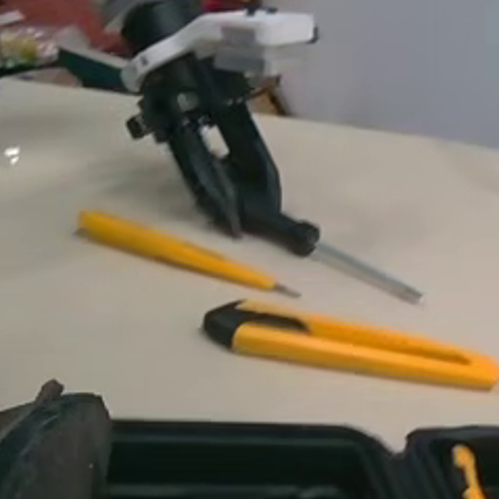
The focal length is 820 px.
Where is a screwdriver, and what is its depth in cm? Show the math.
Pixel: (120, 232)
Edges: (78, 220), (287, 286)
Size in pixels = √((287 − 78)² + (286 − 220)²) = 219 px
Real size ≈ 11.7 cm
Depth = focal length × real size / size in pixels = 820 × 11.7 / 219 = 43.8 cm
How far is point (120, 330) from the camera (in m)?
0.374
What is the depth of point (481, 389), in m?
0.396
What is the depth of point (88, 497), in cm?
9.1
